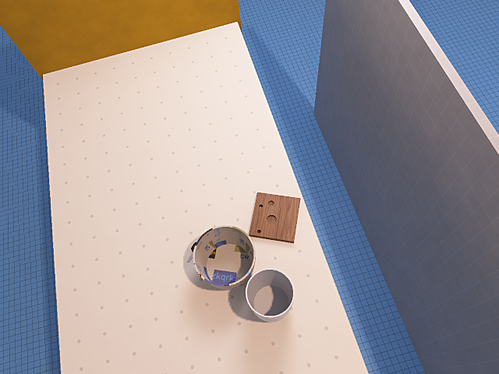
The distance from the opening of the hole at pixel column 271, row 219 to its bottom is 7 mm.
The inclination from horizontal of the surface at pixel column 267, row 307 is 0°.
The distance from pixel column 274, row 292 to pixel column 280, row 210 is 191 mm.
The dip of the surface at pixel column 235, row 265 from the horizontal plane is 0°.
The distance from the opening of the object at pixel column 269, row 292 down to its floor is 108 mm.
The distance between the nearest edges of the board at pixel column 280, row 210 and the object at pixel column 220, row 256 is 27 mm.
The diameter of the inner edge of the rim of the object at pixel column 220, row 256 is 126 mm.
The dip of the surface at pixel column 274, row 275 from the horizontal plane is 88°.
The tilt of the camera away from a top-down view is 26°.
